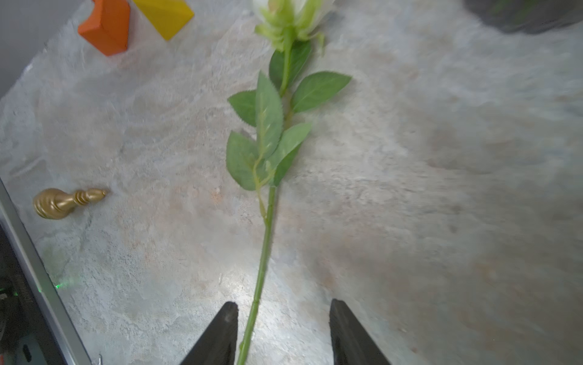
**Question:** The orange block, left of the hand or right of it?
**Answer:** left

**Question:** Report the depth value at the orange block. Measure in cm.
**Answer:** about 23.4 cm

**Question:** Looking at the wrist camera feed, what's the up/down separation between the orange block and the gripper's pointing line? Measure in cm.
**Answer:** up by 13.7 cm

